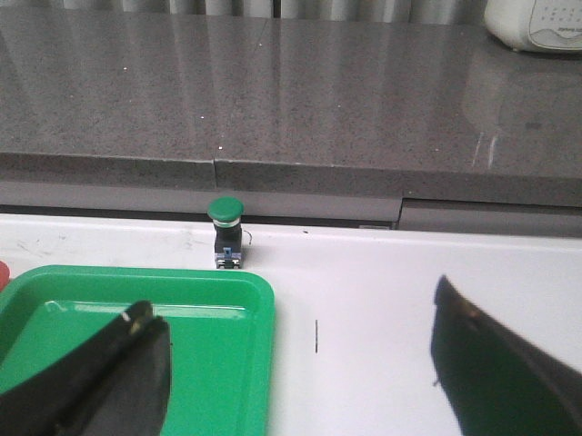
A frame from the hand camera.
What's the distance between the spot at 562,30 and the spot at 250,264, in mm? Roughly is fine.
around 702 mm
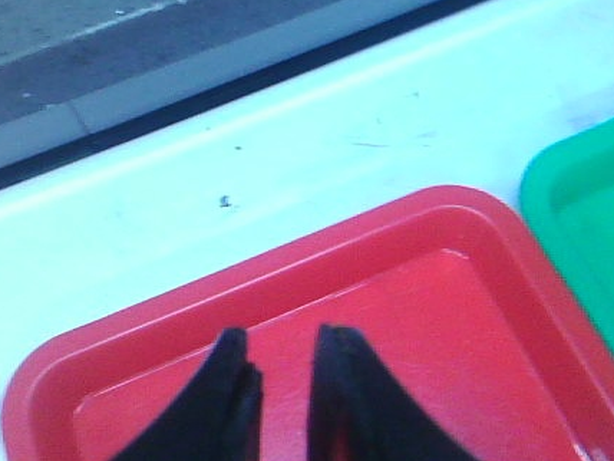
What's the distance between the spot at 395,71 and the spot at 369,257, in mm? Roughly is fine.
around 132 mm
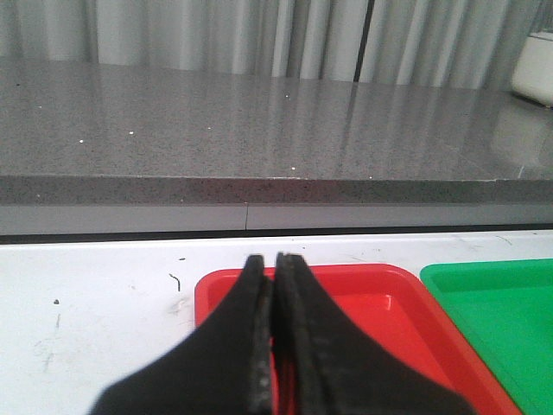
What's the distance between the spot at 77,292 and the spot at 371,391, in mm? Roughly is fine.
around 477 mm
